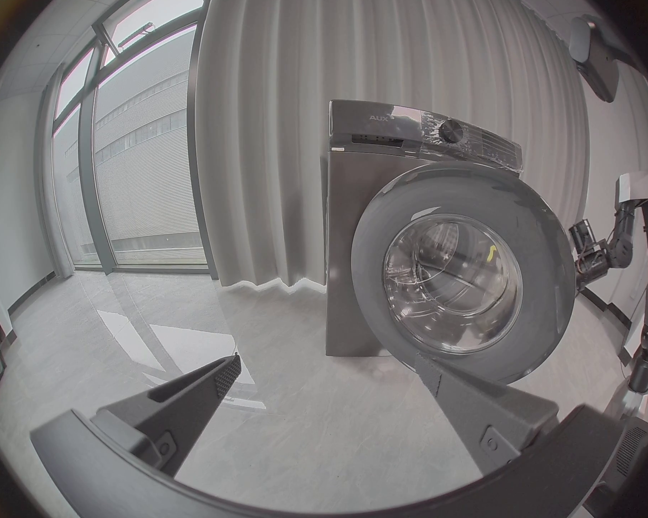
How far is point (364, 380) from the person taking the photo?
0.60m

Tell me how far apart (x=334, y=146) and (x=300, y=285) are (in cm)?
93.5

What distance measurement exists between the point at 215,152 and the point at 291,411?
1.20 meters

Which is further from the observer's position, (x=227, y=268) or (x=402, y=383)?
(x=227, y=268)

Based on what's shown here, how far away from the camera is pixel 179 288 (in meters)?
1.13

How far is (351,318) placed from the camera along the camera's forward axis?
59.7cm

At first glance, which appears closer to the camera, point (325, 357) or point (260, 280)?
point (325, 357)

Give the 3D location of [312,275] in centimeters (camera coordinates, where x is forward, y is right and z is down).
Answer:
(116.0, -7.3, 10.1)

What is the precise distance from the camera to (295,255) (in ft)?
3.60

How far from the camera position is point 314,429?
1.446 ft

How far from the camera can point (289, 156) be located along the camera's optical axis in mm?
861

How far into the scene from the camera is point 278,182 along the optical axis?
889 millimetres

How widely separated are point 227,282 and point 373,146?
1.12 metres

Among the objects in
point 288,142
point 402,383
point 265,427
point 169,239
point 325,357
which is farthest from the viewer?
point 169,239

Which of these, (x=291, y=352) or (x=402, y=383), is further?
(x=291, y=352)

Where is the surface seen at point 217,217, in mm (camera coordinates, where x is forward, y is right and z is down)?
(956, -601, -238)

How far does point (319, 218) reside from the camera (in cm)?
97.7

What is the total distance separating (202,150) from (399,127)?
944 millimetres

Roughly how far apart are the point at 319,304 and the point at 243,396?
0.61 metres

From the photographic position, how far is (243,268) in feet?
3.71

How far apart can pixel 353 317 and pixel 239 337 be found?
55.6 centimetres

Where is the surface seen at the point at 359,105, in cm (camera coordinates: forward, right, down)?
(34.6, 8.1, -34.7)

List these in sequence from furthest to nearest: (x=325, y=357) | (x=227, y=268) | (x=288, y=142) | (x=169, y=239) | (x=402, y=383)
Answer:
1. (x=169, y=239)
2. (x=227, y=268)
3. (x=288, y=142)
4. (x=325, y=357)
5. (x=402, y=383)
